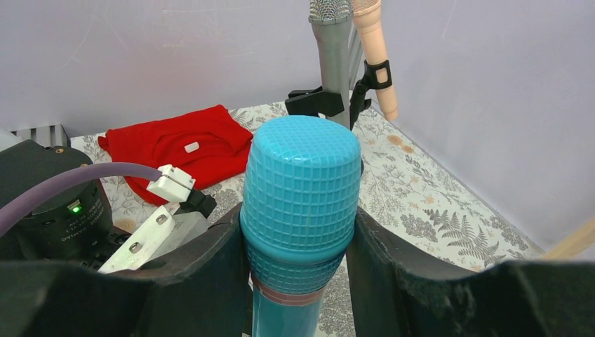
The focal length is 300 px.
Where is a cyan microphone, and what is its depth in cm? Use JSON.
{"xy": [304, 159], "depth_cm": 8.9}
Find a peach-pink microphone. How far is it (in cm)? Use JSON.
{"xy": [372, 43], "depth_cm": 46.2}
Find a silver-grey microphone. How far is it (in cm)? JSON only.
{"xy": [333, 67], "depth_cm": 35.4}
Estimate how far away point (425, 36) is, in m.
0.673
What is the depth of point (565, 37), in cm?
47.1
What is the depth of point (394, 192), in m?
0.616
